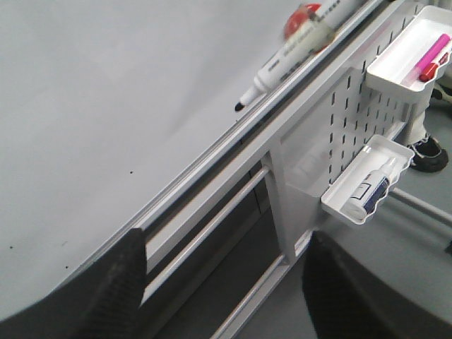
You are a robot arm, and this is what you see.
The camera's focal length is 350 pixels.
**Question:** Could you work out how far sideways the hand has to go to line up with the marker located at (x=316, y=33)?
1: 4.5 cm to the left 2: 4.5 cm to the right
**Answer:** 2

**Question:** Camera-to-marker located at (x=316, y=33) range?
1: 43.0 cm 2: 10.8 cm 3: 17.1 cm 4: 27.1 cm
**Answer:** 3

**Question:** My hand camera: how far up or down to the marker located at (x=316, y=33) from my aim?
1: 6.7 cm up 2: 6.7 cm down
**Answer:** 1

